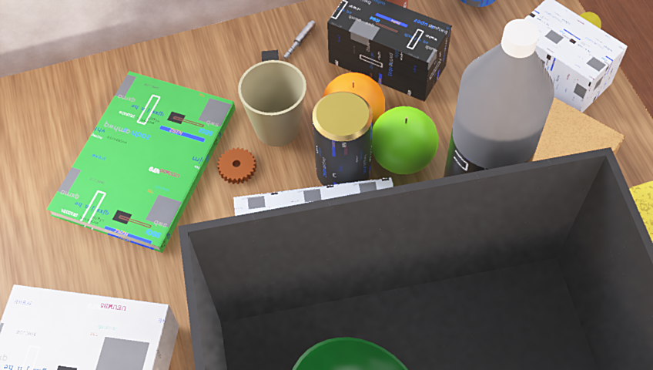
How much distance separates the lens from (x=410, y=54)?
3.338 feet

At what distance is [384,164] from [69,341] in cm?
39.9

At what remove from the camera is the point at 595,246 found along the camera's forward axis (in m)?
0.838

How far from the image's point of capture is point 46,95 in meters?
1.100

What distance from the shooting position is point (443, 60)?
1082 mm

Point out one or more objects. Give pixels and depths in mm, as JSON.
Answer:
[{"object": "box", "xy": [575, 54], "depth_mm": 1017}, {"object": "bottle", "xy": [501, 105], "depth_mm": 769}]

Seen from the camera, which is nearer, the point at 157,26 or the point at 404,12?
the point at 404,12

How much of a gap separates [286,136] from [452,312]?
291 mm

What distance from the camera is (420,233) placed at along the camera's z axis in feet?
2.749

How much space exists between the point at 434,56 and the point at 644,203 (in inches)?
11.63

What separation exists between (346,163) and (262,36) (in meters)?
0.280

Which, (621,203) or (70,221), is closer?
(621,203)

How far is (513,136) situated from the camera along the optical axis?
0.794 metres

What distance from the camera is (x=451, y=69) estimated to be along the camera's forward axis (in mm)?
1104

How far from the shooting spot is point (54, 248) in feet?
3.238

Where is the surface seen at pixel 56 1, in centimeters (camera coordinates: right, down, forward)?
(-35.9, -24.3, 112.7)

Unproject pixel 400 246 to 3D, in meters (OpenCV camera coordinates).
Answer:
(0.075, 0.062, 0.855)

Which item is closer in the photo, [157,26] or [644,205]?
[644,205]
